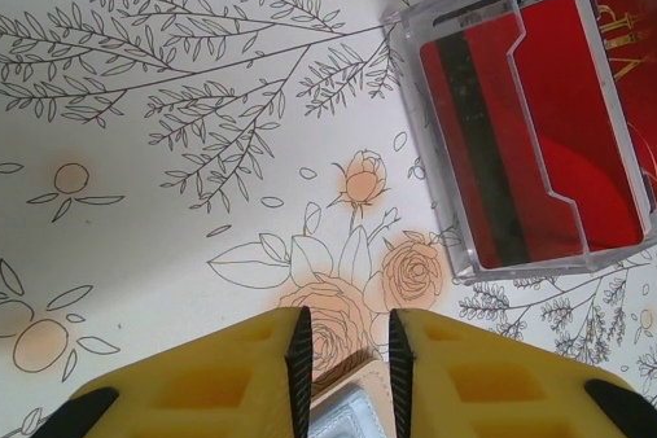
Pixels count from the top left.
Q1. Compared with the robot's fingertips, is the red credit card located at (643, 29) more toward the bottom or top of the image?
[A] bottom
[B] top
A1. B

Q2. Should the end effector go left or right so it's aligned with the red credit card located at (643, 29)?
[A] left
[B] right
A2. B

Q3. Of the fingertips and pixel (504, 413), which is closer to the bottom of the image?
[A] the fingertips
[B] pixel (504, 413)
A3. B

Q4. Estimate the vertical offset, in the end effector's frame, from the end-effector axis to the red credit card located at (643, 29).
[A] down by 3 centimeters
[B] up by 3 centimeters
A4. B

